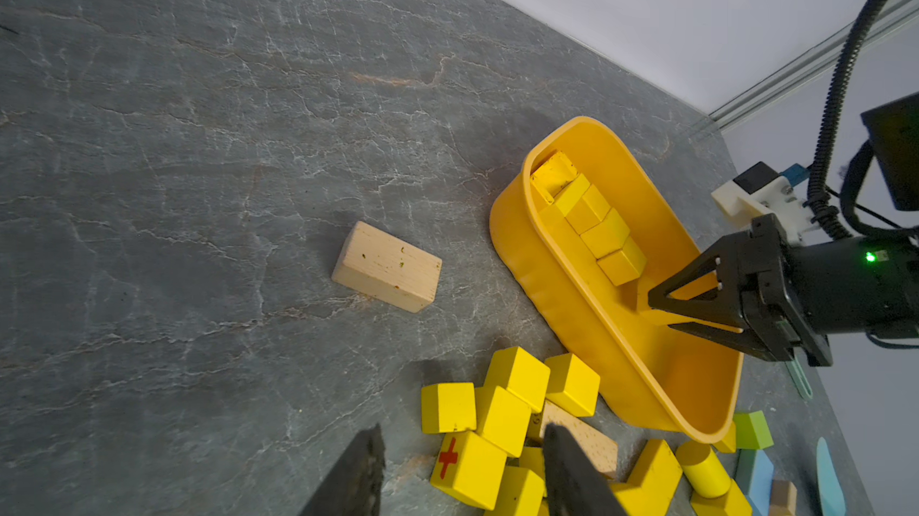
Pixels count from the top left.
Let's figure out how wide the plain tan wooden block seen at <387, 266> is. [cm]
About 3.8 centimeters
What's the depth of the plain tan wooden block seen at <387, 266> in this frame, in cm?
About 21.9 centimeters
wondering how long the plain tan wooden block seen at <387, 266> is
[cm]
About 6.2 centimeters
